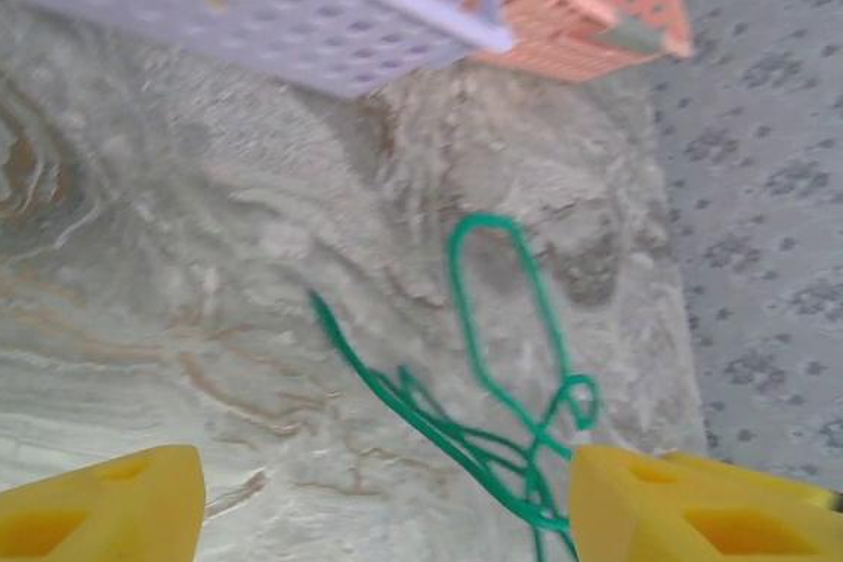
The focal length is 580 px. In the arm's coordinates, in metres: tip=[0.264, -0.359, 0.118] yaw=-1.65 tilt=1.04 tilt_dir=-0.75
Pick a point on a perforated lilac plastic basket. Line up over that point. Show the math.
Perforated lilac plastic basket: at (374, 0)
Going straight down, the gripper lands at: (111, 459)
Offset right in the picture ≈ 0.031 m
Offset up in the picture ≈ 0.132 m
Picture right, in the arm's axes = (cos(yaw), sin(yaw)) = (cos(-1.65), sin(-1.65)) = (-0.079, -0.997)
Picture up, in the arm's axes = (-sin(yaw), cos(yaw)) = (0.997, -0.079)
Move = offset right × picture right + offset up × picture up = 0.031 × (-0.079, -0.997) + 0.132 × (0.997, -0.079) = (0.129, -0.041) m
New position = tip + move = (0.264, -0.359) + (0.129, -0.041) = (0.393, -0.400) m
Distance to move = √(0.129² + (-0.041)²) = 0.135 m
Lined up before moving (within 0.02 m)? 0.135 ≥ 0.02, so no
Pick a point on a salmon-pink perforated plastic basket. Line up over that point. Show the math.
Salmon-pink perforated plastic basket: at (595, 8)
Going straight down, the gripper lands at: (111, 459)
Offset right in the picture ≈ 0.166 m
Offset up in the picture ≈ 0.204 m
Picture right, in the arm's axes = (cos(yaw), sin(yaw)) = (cos(-1.65), sin(-1.65)) = (-0.079, -0.997)
Picture up, in the arm's axes = (-sin(yaw), cos(yaw)) = (0.997, -0.079)
Move = offset right × picture right + offset up × picture up = 0.166 × (-0.079, -0.997) + 0.204 × (0.997, -0.079) = (0.190, -0.182) m
New position = tip + move = (0.264, -0.359) + (0.190, -0.182) = (0.454, -0.541) m
Distance to move = √(0.190² + (-0.182)²) = 0.263 m
Lined up before moving (within 0.02 m)? 0.263 ≥ 0.02, so no
